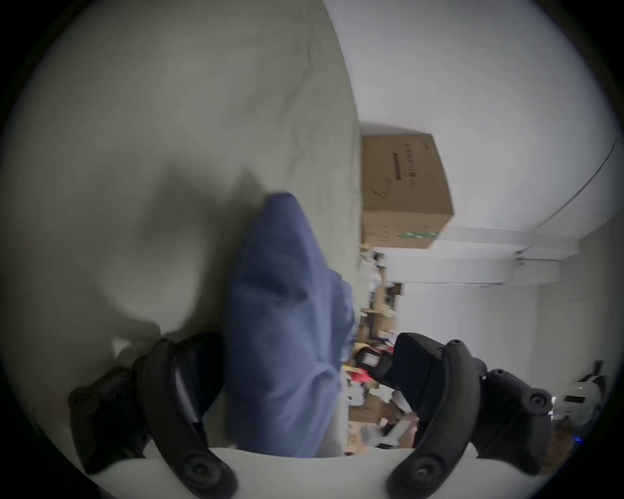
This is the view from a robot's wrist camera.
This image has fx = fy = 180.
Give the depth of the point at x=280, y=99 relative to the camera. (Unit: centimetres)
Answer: 11.4cm.
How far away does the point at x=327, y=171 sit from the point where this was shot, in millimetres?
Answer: 255mm.
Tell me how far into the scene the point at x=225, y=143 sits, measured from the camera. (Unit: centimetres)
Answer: 7.5cm.
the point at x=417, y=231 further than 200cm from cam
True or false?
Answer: False.
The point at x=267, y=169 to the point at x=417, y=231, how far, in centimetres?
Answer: 106.7cm.
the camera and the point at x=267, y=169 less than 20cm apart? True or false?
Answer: True.
